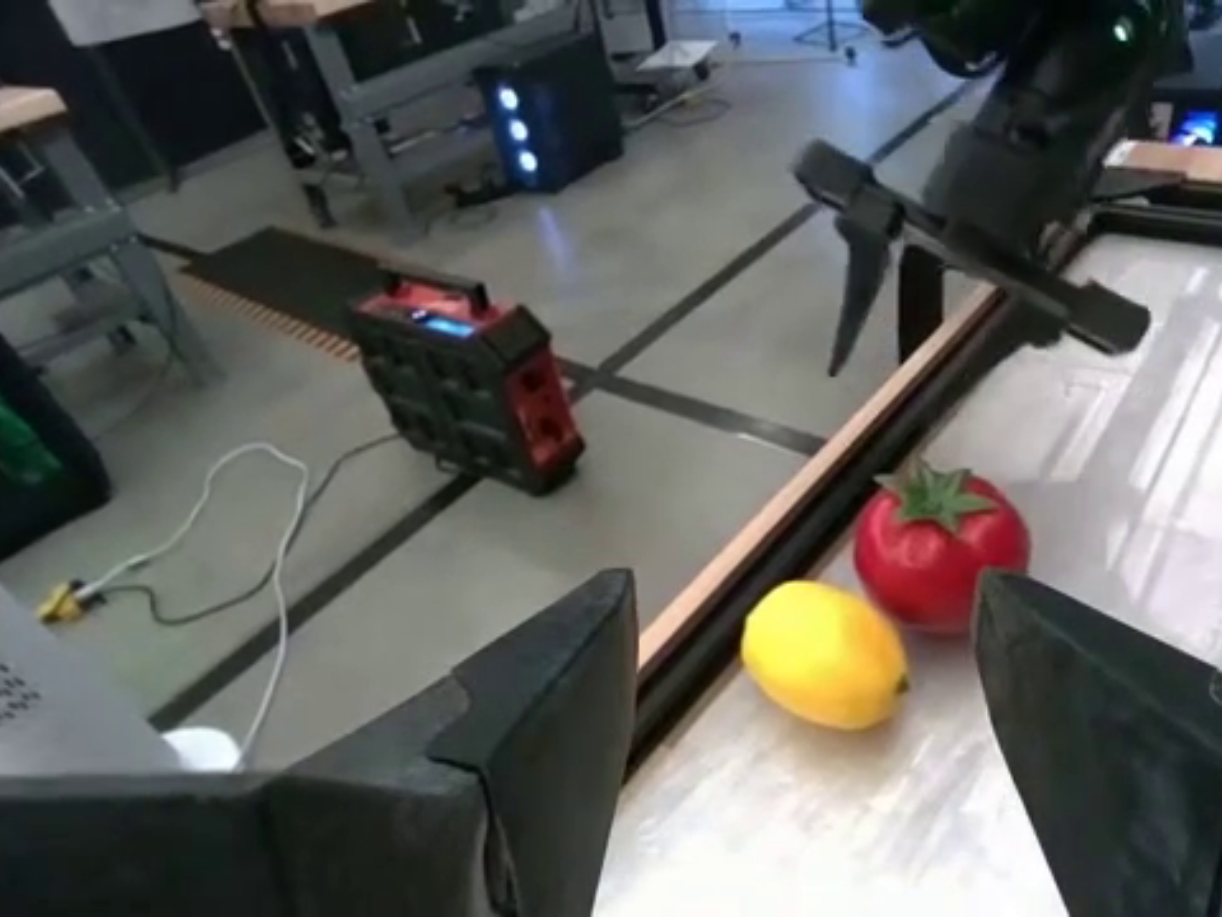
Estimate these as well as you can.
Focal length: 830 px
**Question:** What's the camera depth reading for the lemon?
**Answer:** 30.3 cm

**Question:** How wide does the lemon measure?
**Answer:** 6.3 cm

